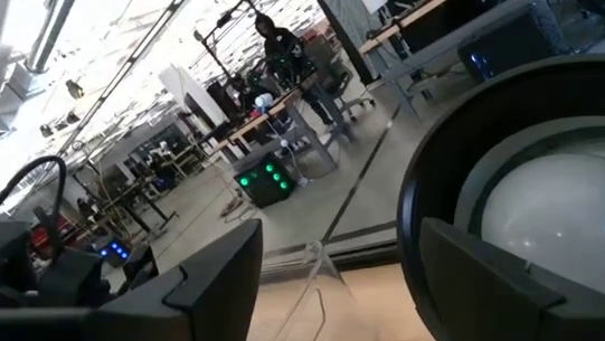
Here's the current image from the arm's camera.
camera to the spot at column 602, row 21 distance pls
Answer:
Approximately 2.480 m.
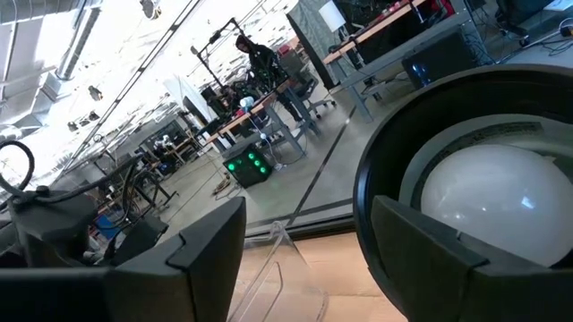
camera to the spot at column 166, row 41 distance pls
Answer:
Approximately 4.598 m.
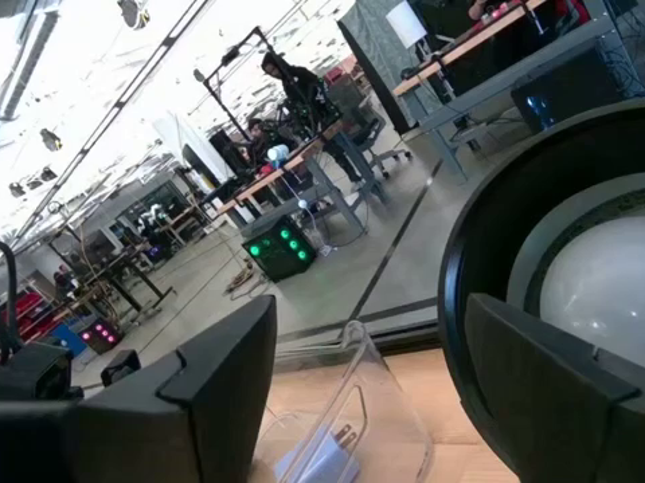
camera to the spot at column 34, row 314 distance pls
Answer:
Approximately 5.238 m.
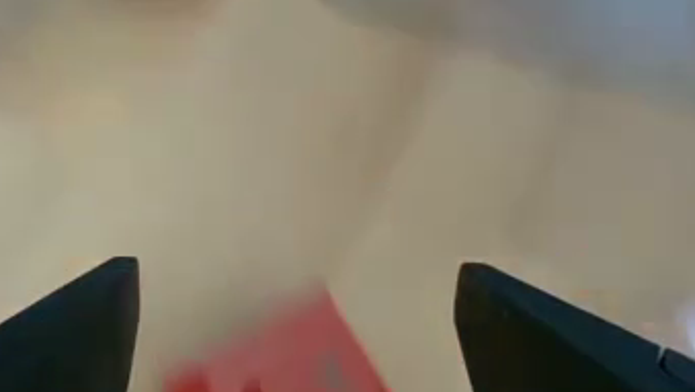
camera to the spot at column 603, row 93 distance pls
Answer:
Approximately 0.303 m.
